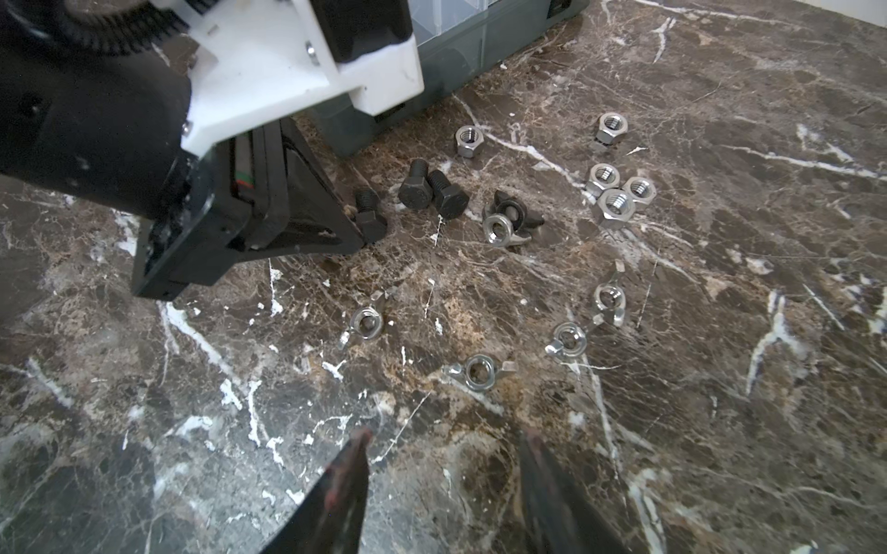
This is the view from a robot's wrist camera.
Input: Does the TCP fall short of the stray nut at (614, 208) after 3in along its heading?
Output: Yes
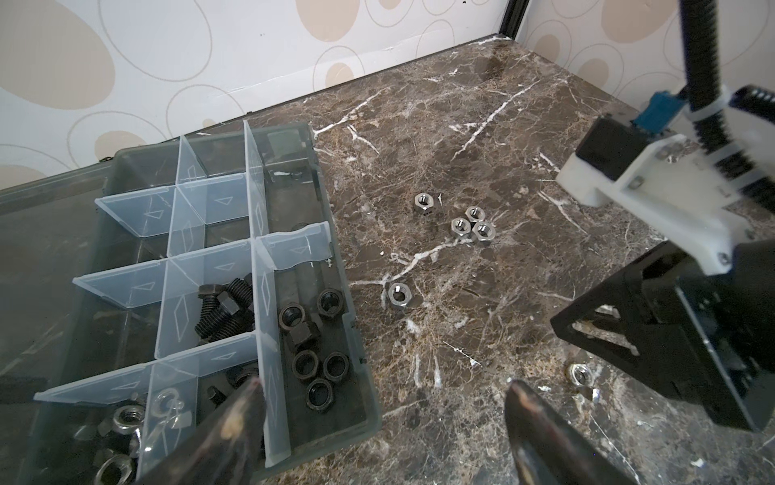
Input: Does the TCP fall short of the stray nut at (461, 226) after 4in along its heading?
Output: Yes
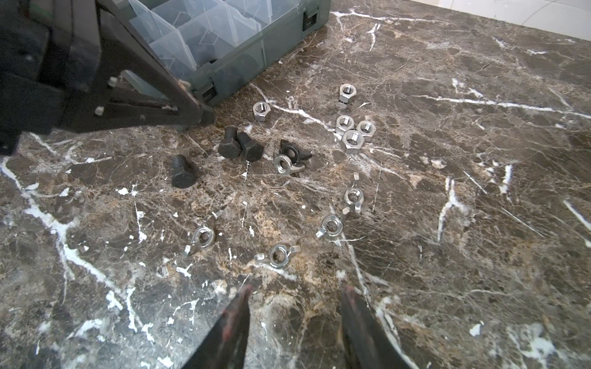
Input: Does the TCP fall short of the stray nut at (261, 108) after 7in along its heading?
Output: Yes
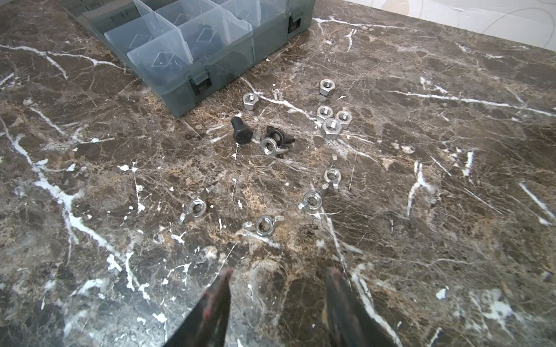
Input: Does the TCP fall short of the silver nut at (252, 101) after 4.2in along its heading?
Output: Yes
